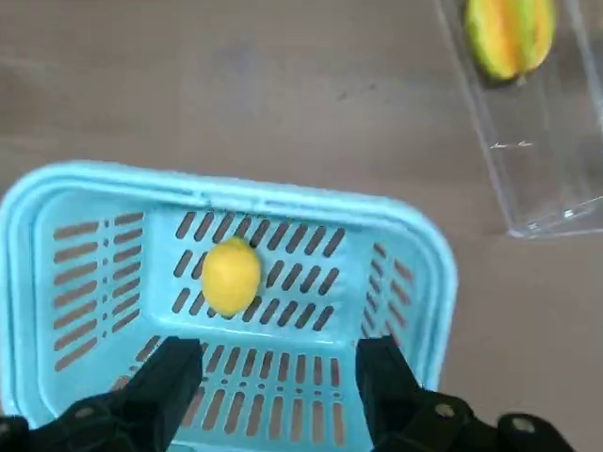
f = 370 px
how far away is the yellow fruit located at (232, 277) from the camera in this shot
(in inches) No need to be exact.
15in
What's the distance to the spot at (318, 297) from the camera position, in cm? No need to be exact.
44cm
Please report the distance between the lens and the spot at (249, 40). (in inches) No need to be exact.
15in
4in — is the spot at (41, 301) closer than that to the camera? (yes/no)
no
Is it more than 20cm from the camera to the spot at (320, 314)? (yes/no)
yes
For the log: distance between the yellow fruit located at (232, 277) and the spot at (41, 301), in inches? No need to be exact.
6in
